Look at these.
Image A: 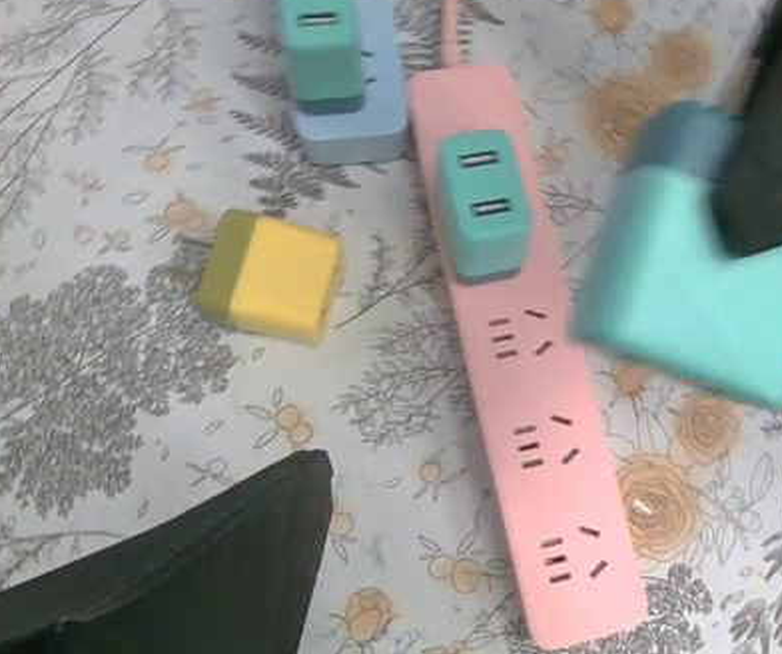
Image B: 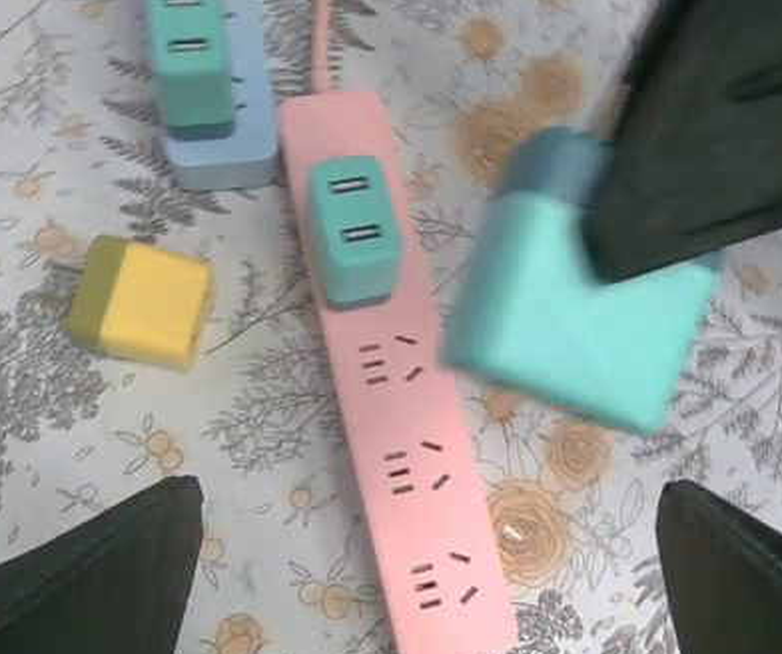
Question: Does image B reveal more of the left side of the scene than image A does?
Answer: no

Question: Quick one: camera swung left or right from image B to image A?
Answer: left

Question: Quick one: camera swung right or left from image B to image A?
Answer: left

